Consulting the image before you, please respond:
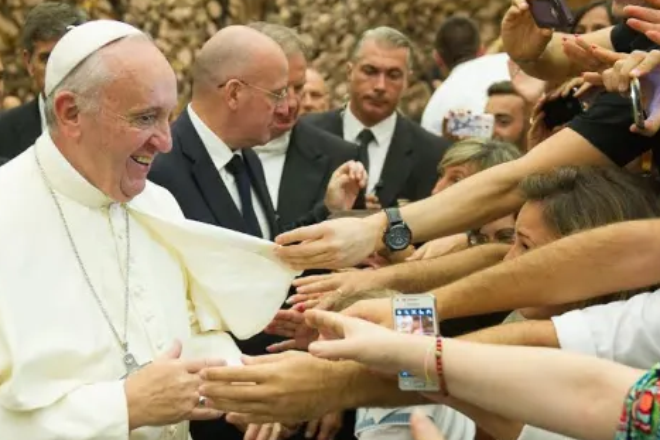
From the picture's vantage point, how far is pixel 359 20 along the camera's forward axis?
33.4 feet

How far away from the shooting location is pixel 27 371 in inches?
120

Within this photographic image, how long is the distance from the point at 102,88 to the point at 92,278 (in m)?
0.46

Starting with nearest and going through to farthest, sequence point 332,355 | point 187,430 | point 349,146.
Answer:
point 332,355 < point 187,430 < point 349,146

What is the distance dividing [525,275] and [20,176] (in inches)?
48.6

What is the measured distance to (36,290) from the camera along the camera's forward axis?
126 inches

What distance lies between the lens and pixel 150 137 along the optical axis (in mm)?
3272

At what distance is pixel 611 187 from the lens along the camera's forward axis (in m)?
3.59

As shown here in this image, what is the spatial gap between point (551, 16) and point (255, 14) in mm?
6320

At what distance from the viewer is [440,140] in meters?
6.55

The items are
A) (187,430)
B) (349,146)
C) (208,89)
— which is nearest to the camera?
(187,430)

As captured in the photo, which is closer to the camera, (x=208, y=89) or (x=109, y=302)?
(x=109, y=302)

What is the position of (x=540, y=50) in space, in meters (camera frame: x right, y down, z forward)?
(0.63, -0.51, 4.23)

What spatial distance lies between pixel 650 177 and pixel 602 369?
5.16ft

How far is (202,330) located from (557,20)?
131 centimetres

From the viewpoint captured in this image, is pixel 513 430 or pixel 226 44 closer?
pixel 513 430

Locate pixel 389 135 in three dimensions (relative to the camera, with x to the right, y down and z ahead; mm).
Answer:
(275, -393, 6537)

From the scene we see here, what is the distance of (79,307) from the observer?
326cm

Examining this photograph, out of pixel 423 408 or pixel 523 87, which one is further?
pixel 523 87

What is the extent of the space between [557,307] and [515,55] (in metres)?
0.99

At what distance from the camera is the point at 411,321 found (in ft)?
10.6

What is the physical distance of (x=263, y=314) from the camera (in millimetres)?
3614

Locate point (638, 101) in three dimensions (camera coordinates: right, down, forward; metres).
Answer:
(0.72, -0.28, 3.28)
